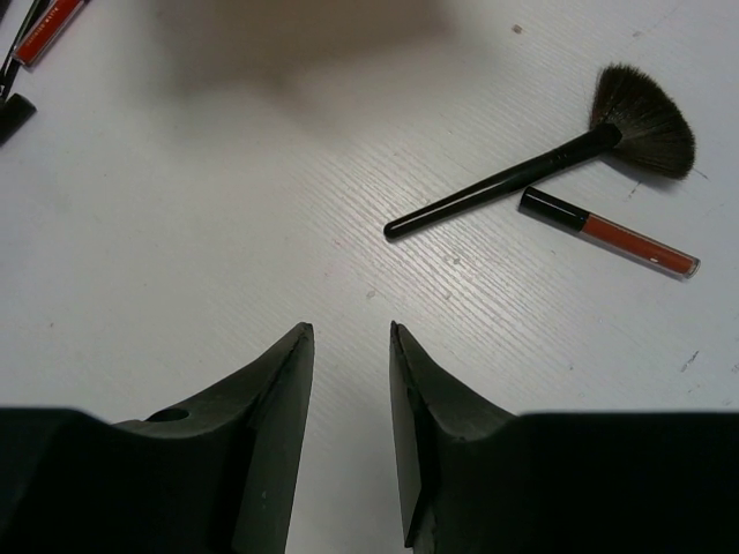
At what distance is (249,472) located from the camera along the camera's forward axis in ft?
0.24

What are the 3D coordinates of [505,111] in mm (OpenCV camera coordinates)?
(86, -110, 285)

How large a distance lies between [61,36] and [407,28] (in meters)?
0.26

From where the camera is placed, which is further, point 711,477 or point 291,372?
point 291,372

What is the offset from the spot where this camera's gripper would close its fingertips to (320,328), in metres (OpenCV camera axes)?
(-0.024, 0.011, 0.133)

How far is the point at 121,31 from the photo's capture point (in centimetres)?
32.8

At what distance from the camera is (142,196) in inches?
12.16

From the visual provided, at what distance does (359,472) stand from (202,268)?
0.536 feet

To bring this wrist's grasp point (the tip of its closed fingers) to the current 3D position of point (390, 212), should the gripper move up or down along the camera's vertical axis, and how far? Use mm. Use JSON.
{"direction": "up", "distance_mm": 61}

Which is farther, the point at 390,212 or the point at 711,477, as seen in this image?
the point at 390,212

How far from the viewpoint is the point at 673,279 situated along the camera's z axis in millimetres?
261

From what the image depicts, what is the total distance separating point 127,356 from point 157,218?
0.307 ft

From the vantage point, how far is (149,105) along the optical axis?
0.32 meters

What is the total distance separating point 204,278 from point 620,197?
0.27 metres

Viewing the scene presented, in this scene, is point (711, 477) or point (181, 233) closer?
point (711, 477)

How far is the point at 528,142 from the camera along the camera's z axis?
281mm

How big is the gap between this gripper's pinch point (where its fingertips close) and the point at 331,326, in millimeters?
134

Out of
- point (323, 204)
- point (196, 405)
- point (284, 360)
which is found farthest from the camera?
point (323, 204)

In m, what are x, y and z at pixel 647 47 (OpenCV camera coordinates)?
(0.173, -0.148, 0.279)

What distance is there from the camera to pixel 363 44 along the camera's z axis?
0.994 feet

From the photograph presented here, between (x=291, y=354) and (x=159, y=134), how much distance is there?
26.7 cm

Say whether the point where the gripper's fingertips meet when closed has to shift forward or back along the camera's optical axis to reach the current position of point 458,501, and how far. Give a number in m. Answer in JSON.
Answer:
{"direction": "back", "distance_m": 0.092}

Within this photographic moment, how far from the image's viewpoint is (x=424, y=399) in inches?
3.36

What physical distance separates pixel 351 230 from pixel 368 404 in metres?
0.11

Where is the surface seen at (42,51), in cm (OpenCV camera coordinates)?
(-24.2, -17.2, 33.1)

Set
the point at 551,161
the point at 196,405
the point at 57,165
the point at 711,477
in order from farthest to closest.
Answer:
the point at 57,165 → the point at 551,161 → the point at 196,405 → the point at 711,477

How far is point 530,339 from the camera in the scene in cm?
26.6
